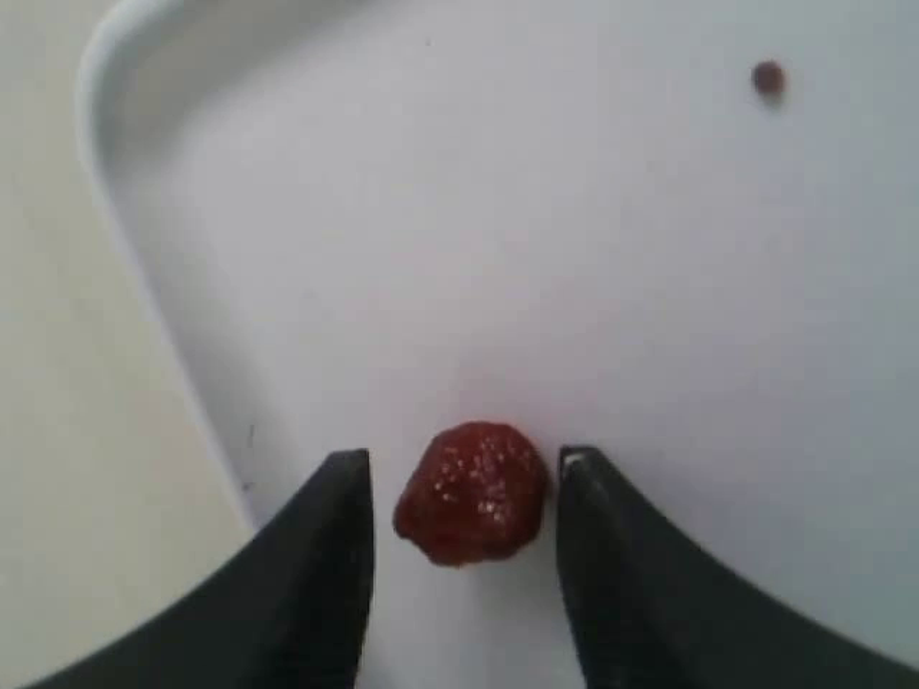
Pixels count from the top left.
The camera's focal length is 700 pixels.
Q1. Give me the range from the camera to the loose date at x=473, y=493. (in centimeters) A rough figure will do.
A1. 12 centimeters

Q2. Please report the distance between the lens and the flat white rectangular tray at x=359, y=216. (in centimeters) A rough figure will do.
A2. 13 centimeters

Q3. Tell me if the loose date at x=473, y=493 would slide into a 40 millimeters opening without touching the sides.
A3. Yes

